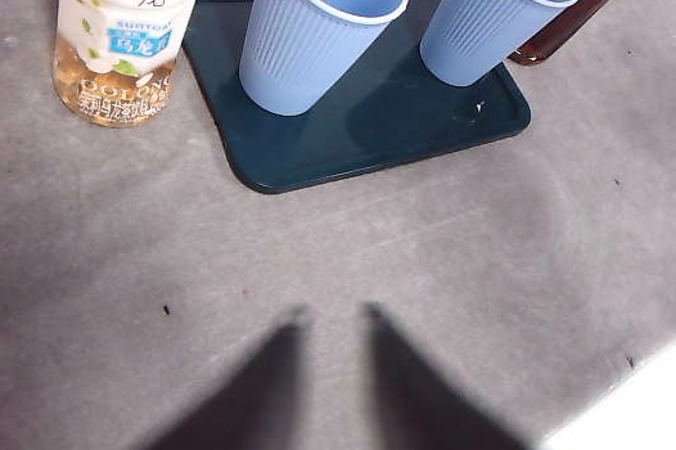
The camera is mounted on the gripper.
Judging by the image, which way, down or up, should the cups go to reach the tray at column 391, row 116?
down

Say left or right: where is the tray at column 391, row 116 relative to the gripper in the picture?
right

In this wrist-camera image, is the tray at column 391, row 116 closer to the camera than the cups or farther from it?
farther

